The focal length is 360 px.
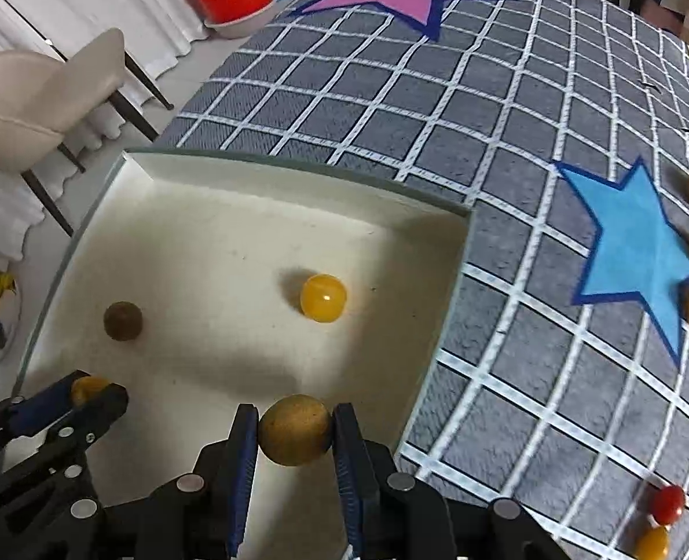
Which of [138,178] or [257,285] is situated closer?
[257,285]

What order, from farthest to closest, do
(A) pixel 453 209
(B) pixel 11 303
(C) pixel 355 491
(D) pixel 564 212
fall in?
(B) pixel 11 303
(D) pixel 564 212
(A) pixel 453 209
(C) pixel 355 491

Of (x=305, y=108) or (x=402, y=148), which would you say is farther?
(x=305, y=108)

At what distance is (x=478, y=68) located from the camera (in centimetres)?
21.6

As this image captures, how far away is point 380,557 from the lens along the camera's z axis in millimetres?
58

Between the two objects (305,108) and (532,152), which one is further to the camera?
(305,108)

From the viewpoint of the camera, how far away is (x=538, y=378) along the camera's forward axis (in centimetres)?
14.2

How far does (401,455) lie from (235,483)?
0.298ft

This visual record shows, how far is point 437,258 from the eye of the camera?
0.550ft

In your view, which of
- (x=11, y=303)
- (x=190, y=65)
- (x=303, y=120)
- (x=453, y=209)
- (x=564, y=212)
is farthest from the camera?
(x=190, y=65)

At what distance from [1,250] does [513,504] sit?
170.7 cm

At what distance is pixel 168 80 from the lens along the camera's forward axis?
1231 mm

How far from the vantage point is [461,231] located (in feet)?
0.48

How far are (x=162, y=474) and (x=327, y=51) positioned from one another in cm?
31.3

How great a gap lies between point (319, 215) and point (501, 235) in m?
0.10

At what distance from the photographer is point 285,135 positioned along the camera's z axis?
0.22 metres

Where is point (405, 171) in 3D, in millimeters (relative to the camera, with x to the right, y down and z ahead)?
(35, -61, 191)

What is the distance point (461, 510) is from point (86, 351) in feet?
0.72

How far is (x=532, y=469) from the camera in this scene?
0.13m

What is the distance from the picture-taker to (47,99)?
2.122 feet

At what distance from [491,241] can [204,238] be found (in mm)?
155

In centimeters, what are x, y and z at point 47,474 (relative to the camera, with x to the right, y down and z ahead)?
(-11.4, 7.3, 8.7)

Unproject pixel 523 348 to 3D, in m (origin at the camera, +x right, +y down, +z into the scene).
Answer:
(0.083, 0.029, 0.147)
